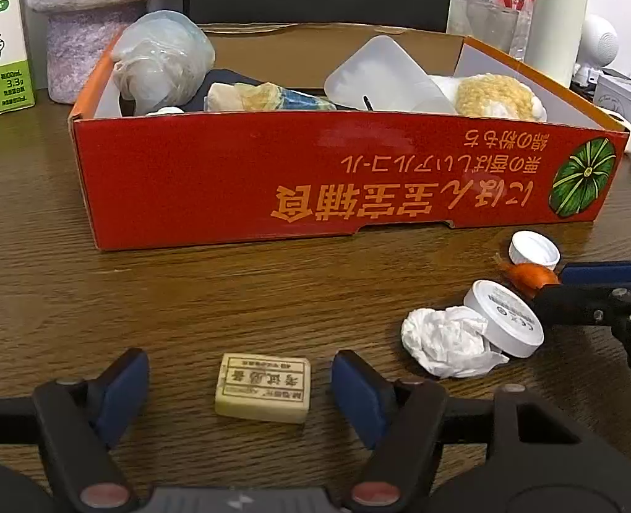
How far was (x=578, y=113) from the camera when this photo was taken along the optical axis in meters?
0.293

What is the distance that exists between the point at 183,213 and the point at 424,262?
12.3 cm

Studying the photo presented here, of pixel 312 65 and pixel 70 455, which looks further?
pixel 312 65

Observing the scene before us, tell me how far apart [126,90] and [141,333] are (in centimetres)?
15.6

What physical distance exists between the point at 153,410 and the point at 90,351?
1.57 inches

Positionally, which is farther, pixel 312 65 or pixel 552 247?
pixel 312 65

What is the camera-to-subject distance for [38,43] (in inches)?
15.00

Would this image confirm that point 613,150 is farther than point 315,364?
Yes

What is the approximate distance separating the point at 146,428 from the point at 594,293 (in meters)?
0.187

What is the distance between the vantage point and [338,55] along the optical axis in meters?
0.401

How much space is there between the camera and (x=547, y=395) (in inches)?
6.83

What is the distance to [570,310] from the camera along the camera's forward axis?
185 millimetres

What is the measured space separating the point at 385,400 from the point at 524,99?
8.91 inches

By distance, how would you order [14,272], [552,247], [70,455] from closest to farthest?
[70,455], [14,272], [552,247]

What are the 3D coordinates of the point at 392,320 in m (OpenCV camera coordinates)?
(0.034, 0.028, 0.200)

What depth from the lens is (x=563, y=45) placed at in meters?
0.437

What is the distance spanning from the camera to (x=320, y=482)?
138mm

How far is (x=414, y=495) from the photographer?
2.54 inches

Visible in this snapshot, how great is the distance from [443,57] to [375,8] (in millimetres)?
86

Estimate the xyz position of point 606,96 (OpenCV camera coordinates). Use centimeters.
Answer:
(37.3, -19.2, 47.0)

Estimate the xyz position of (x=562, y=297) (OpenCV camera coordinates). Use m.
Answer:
(0.113, 0.019, 0.189)

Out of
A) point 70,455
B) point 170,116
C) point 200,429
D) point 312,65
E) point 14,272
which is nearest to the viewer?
point 70,455

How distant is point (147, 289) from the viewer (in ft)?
0.649
